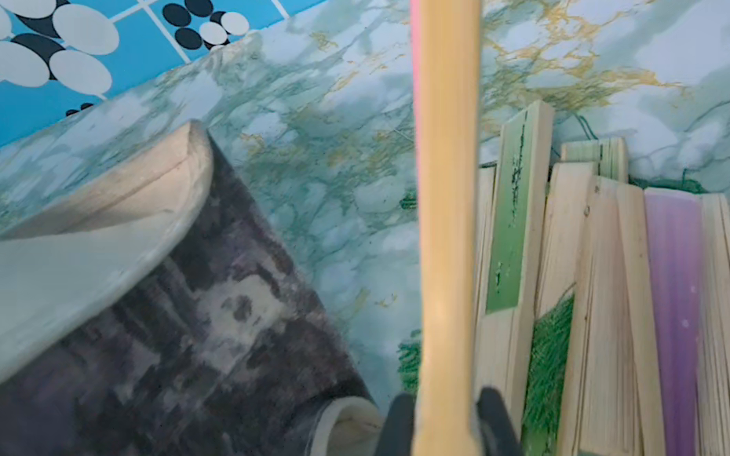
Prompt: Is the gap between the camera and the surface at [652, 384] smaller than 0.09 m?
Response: nope

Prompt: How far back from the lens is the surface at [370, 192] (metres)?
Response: 0.330 m

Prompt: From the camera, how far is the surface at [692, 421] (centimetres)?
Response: 19.7 cm

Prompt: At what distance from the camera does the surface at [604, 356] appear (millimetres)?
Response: 207 mm

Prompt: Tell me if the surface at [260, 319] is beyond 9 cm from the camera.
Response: yep

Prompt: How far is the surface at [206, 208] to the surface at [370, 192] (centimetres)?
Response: 14.7 cm

